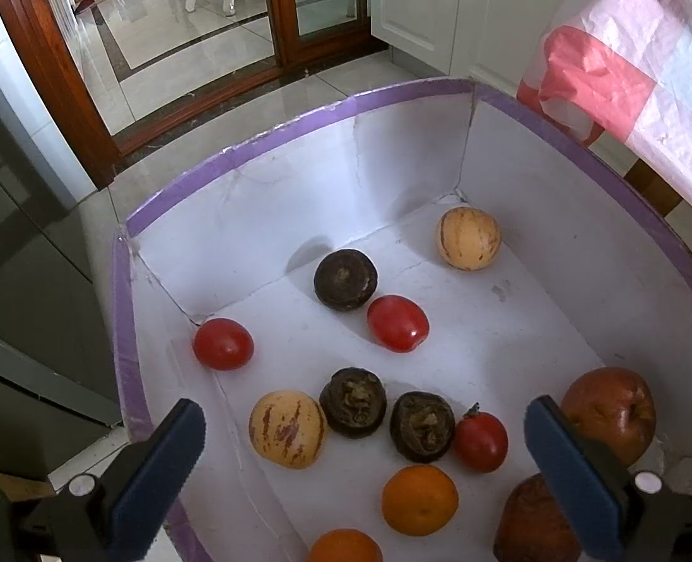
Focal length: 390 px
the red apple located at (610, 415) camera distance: 16.8 cm
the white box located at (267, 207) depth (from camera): 23.6 cm
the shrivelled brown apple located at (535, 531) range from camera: 15.1 cm
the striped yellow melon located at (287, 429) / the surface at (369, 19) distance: 147.2 cm
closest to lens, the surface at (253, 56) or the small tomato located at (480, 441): the small tomato located at (480, 441)
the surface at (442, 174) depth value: 29.4 cm
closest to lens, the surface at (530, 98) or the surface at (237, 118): the surface at (530, 98)
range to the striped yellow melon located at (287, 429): 19.9 cm
